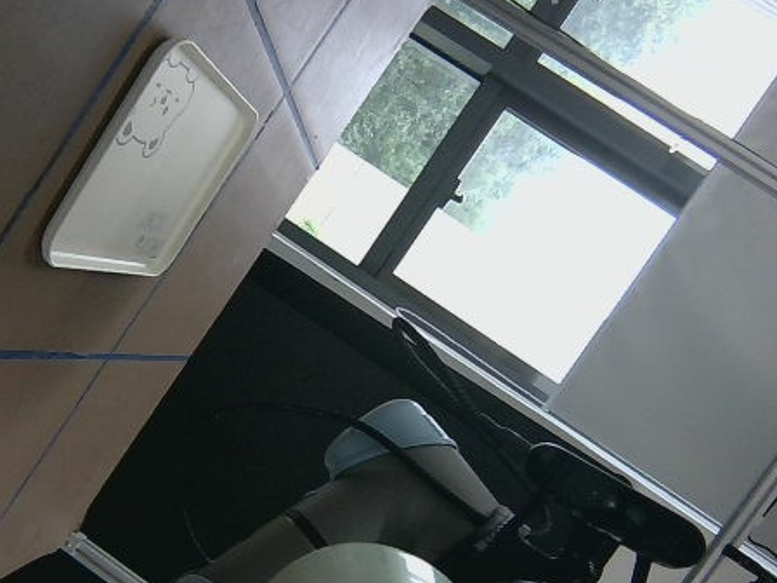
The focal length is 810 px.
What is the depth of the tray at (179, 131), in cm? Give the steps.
Actual span ≈ 22.3 cm
Opposite edges: (96, 269), (217, 69)
Span in pixels = √((217 − 96)² + (269 − 69)²) = 234 px
Distance = focal length × actual span / span in pixels = 810 × 22.3 / 234 = 77.2 cm
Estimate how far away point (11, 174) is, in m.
0.572
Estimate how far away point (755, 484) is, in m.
1.408
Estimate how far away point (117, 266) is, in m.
0.835
